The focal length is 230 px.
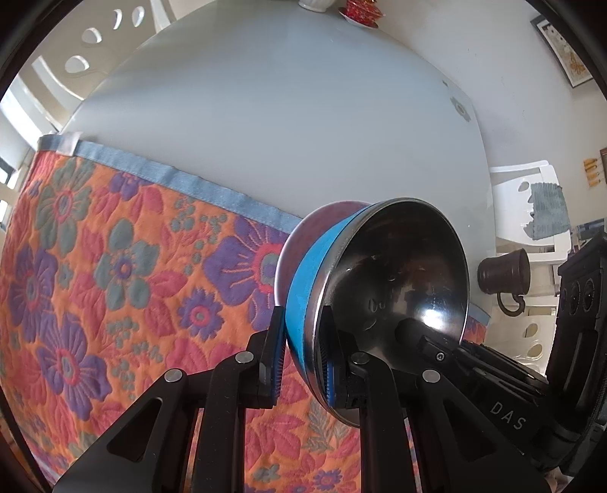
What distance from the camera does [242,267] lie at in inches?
7.68

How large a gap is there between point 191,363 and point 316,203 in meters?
0.191

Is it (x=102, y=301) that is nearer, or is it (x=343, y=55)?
(x=102, y=301)

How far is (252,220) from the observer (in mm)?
206

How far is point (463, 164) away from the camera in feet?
1.168

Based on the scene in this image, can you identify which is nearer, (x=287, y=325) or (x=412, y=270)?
(x=287, y=325)

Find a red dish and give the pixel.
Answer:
(360,11)

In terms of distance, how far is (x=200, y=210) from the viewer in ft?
0.632

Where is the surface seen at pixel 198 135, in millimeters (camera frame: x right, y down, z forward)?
(-107, -124, 205)

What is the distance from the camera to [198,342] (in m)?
0.172

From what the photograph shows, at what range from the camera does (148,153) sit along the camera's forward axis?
0.607 ft

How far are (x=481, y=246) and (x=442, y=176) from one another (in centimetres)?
15.0

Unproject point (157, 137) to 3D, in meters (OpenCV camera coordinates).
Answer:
(-0.151, -0.124, 0.190)

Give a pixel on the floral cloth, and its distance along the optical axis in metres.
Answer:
(113,265), 0.158 metres

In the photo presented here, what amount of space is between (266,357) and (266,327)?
0.118m

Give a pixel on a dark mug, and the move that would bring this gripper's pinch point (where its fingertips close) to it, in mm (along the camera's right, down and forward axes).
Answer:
(500, 273), offset (326, -4, 146)

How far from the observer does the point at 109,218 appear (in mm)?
162

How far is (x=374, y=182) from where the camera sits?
0.264m

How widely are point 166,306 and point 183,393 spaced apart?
133mm

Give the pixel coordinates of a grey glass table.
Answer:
(285, 113)

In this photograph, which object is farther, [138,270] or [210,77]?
[210,77]
